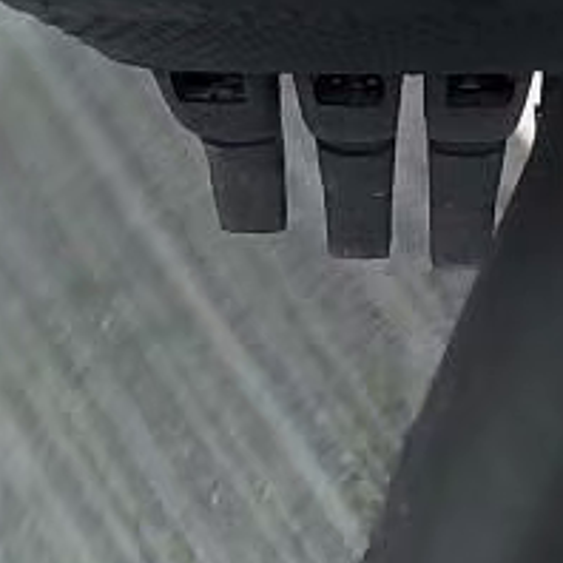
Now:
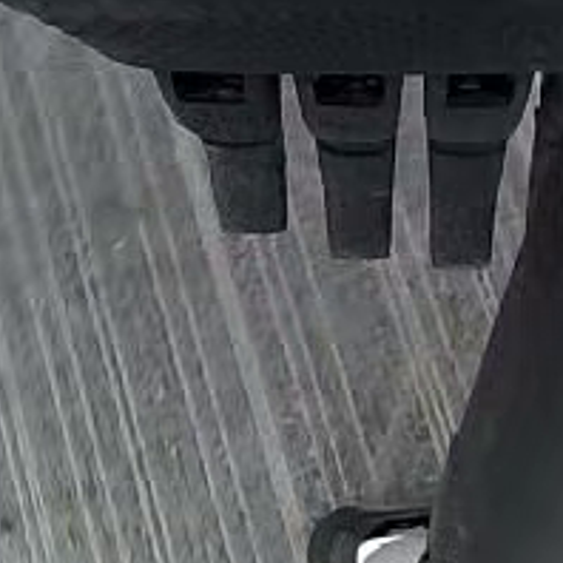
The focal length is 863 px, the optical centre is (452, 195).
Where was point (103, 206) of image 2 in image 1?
[80, 289]
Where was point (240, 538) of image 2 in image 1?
[304, 561]
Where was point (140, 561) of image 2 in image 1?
out of view
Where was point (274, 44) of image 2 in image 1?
on the gripper
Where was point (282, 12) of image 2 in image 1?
on the gripper
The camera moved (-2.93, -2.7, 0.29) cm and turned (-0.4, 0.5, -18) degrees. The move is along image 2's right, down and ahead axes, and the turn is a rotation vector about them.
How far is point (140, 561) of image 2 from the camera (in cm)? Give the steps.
In image 1: out of view, so can't triangulate
Depth ≈ 51.4 cm
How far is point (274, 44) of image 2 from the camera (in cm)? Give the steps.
In image 1: it moves with the camera, so can't triangulate
Depth ≈ 8.2 cm
